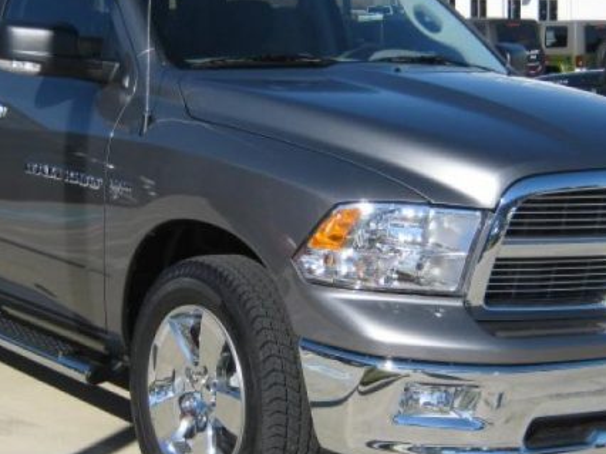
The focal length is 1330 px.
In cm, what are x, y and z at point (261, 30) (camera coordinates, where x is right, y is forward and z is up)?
(-16, 505, 74)

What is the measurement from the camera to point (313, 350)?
380 centimetres

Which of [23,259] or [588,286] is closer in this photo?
[588,286]

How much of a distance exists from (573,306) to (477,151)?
1.80ft

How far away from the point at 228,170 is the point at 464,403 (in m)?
1.05

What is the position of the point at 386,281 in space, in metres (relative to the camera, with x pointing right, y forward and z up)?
(0.24, 3.79, -0.15)

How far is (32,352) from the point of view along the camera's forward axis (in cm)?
503

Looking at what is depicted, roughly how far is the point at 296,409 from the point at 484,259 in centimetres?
71

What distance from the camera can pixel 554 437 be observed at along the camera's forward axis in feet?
12.7

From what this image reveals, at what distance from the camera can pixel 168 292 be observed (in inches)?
170

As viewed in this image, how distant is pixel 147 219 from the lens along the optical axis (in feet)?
14.7

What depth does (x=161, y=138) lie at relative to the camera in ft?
14.7

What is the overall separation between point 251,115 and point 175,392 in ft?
3.08

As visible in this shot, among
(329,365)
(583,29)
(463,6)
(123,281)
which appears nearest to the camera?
(329,365)

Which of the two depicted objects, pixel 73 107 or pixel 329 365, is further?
pixel 73 107

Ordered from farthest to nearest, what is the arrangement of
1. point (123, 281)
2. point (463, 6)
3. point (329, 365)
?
point (463, 6), point (123, 281), point (329, 365)

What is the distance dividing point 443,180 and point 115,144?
1349 mm

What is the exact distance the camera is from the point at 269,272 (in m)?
4.01

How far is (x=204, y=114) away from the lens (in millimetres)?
4393

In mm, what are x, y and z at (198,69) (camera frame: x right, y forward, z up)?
(-367, 4676, 554)

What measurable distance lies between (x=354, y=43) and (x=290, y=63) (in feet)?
1.39

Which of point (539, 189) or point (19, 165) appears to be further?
point (19, 165)

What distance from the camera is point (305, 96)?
4334 millimetres
